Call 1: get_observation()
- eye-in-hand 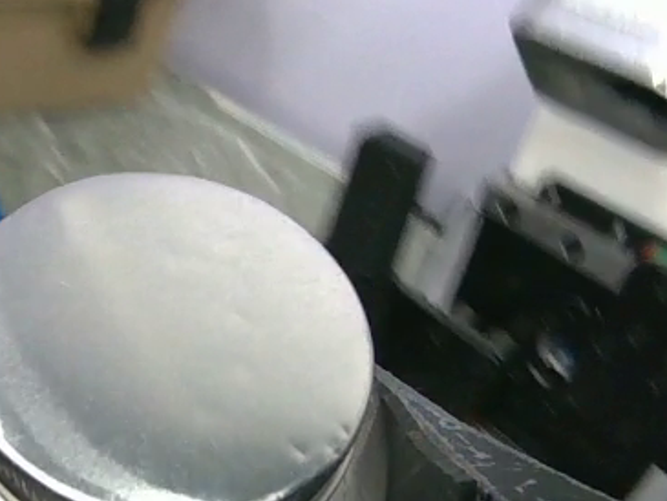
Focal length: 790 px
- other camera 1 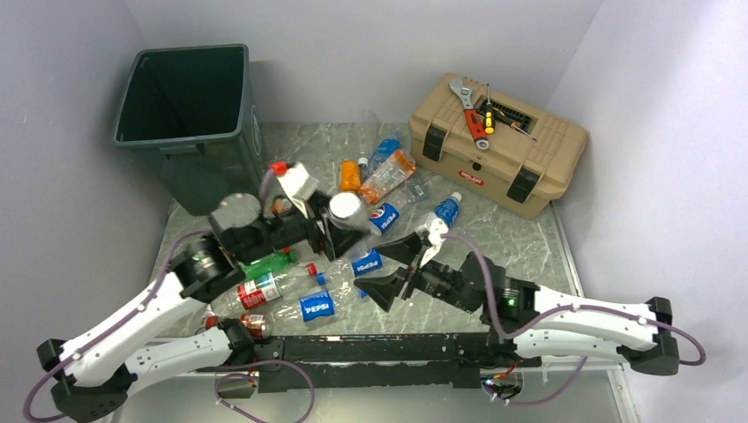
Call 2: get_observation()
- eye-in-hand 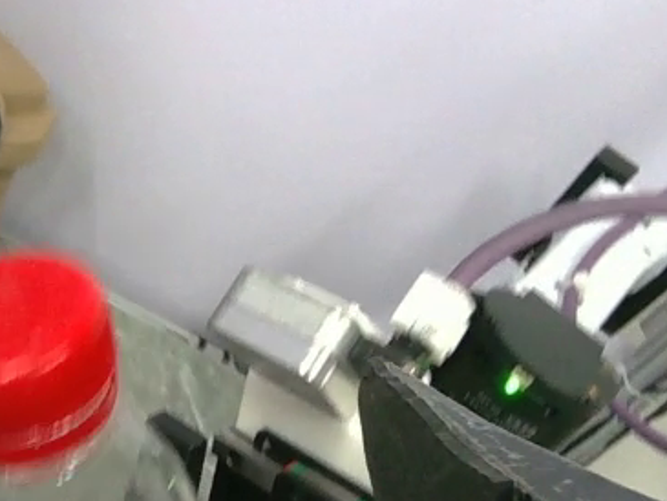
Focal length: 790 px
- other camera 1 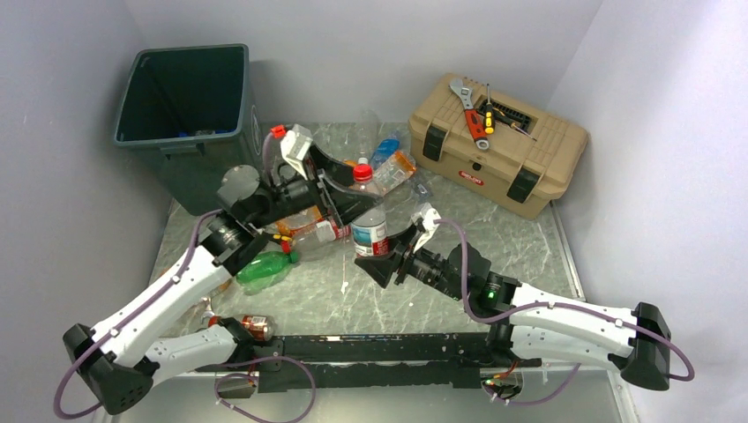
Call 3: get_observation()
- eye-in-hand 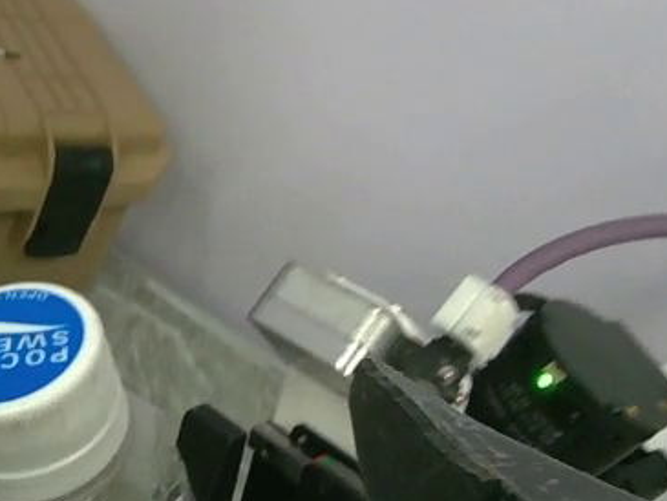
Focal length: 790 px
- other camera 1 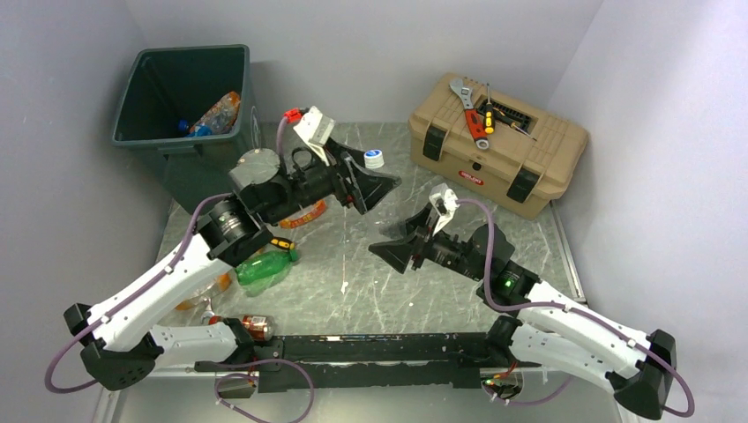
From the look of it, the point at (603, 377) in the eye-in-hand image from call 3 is 11.0in from the camera.
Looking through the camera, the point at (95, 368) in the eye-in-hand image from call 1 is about 3.6in away.
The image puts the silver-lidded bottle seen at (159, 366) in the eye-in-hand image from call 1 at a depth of 3.7in.
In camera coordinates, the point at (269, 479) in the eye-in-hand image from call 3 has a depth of 10.2in.
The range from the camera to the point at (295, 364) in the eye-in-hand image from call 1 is 4.0in.
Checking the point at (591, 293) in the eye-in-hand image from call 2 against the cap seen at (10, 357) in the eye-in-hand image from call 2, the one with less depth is the cap seen at (10, 357) in the eye-in-hand image from call 2.
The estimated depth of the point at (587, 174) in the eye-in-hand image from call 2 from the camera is 21.6in.
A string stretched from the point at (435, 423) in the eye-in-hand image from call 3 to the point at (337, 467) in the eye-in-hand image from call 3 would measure 5.7in.
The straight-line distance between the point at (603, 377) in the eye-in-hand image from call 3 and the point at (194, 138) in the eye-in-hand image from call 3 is 22.2in.
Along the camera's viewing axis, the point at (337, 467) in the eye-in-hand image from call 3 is 9.8in out.
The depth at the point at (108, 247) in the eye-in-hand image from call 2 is 32.0in.
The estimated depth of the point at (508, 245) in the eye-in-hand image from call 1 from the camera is 9.0in.
